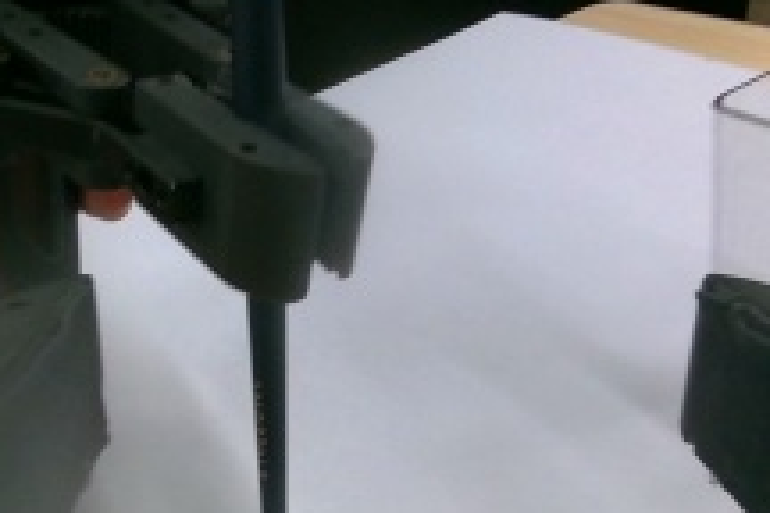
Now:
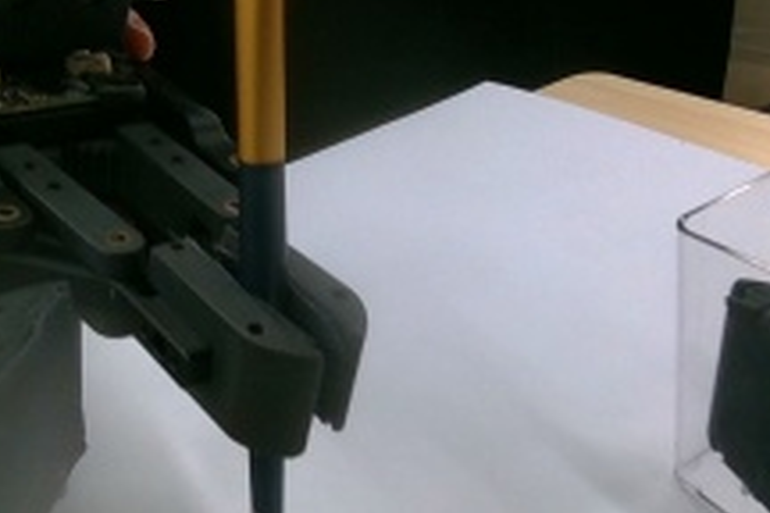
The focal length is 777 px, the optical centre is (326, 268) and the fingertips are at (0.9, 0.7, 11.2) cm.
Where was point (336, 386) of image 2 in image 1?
[341, 221]
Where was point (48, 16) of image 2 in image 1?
out of view
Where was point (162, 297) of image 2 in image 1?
[149, 134]
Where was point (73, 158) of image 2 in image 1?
[59, 20]
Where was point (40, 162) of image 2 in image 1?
[22, 14]
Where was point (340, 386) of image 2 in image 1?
[345, 222]
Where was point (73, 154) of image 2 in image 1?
[59, 18]
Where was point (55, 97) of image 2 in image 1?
out of view
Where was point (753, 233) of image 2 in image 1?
out of view
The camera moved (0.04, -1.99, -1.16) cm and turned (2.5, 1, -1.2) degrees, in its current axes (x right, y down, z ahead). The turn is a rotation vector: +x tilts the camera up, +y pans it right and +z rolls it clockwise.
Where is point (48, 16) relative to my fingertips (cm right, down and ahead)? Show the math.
Match in image 1: out of view, so can't triangulate
Depth by eye ≈ 17.9 cm
Right of the camera = (x - centre x) × depth / focal length = (48 - 326) × 17.9 / 777 = -6.4 cm
Down from the camera = (y - centre y) × depth / focal length = (16 - 268) × 17.9 / 777 = -5.8 cm
Offset = (right, down, depth) - fingertips = (-6.4, -5.8, 17.9) - (0.9, 0.7, 11.2) = (-7.3, -6.5, 6.7) cm
Between the fingers? no
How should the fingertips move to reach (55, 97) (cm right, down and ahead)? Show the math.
Match in image 1: out of view, so can't triangulate
Depth by eye ≈ 18.1 cm
Right of the camera = (x - centre x) × depth / focal length = (55 - 326) × 18.1 / 777 = -6.3 cm
Down from the camera = (y - centre y) × depth / focal length = (97 - 268) × 18.1 / 777 = -4.0 cm
Offset = (right, down, depth) - fingertips = (-6.3, -4.0, 18.1) - (0.9, 0.7, 11.2) = (-7.2, -4.7, 6.9) cm
Between the fingers? no
